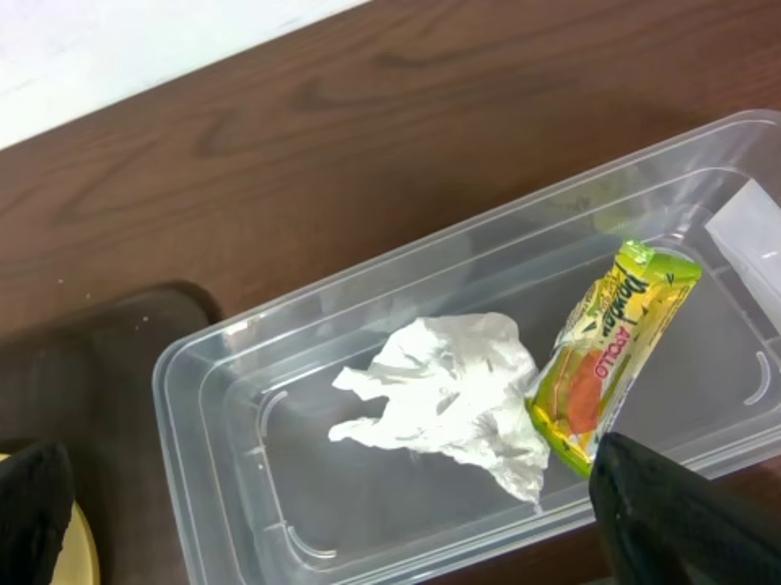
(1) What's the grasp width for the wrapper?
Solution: It measures about 4.5 cm.
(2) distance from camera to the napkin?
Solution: Maybe 29.0 cm.
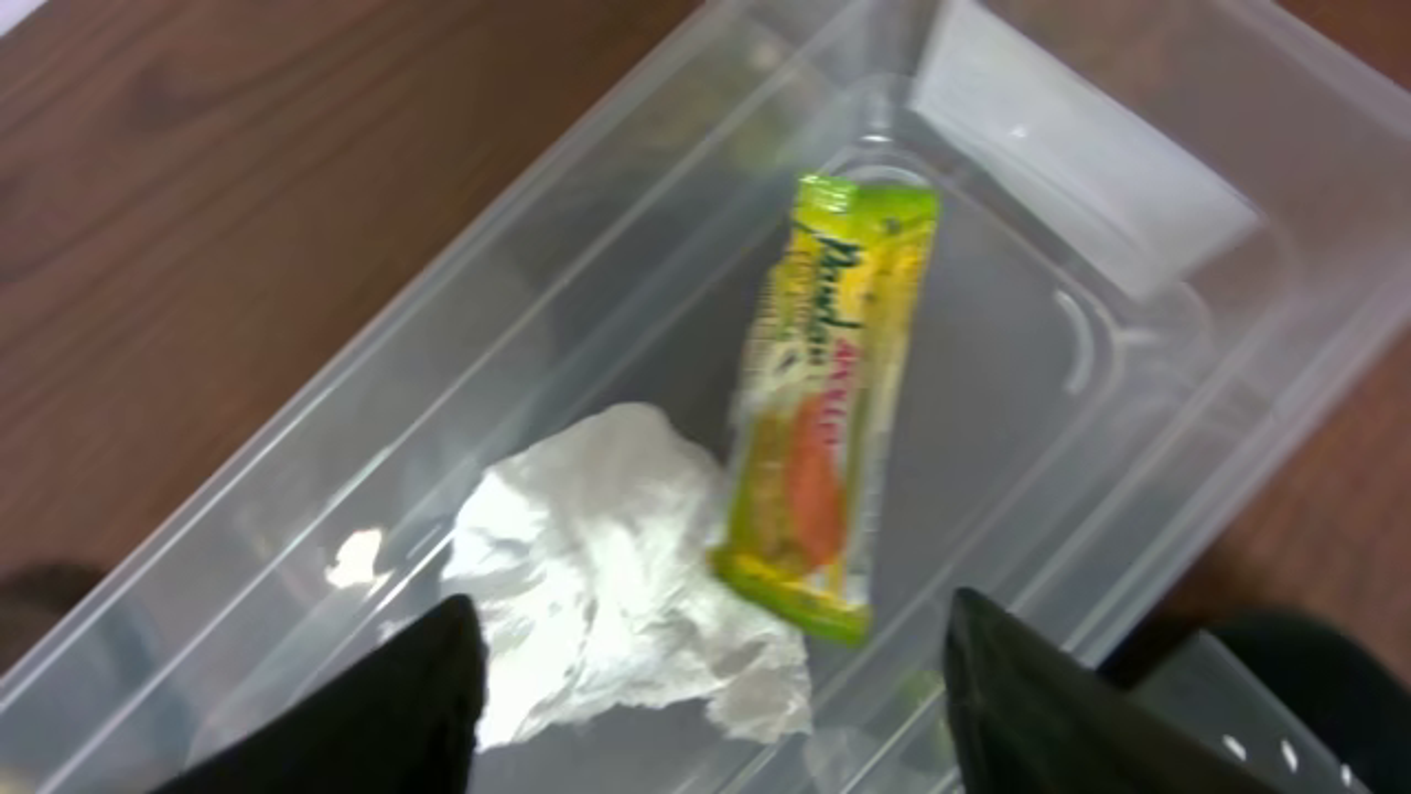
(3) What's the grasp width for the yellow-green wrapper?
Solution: It measures about 4.4 cm.
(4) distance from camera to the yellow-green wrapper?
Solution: Maybe 19.9 cm.
